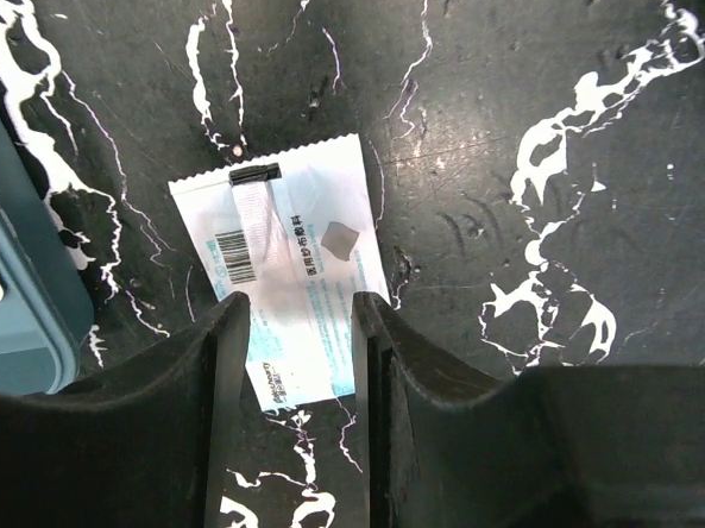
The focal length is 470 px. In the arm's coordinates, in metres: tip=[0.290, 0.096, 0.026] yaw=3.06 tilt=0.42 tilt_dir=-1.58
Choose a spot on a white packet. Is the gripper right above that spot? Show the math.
White packet: at (289, 242)
Going straight down, the gripper lands at: (302, 277)
Gap right in the image ≈ -0.004 m
Gap up in the image ≈ 0.014 m
Image right, in the arm's axes = (cos(yaw), sin(yaw)) = (cos(3.06), sin(3.06)) = (-0.997, 0.082)
Image up, in the arm's axes = (-sin(yaw), cos(yaw)) = (-0.082, -0.997)
Move = gap right · image right + gap up · image up = -0.004 · (-0.997, 0.082) + 0.014 · (-0.082, -0.997) = (0.003, -0.014) m
Goal = tip + move = (0.290, 0.096) + (0.003, -0.014) = (0.293, 0.082) m
Length of the move = √(0.003² + (-0.014)²) = 0.014 m
Lined up (within 0.02 m)? 0.014 < 0.02, so yes
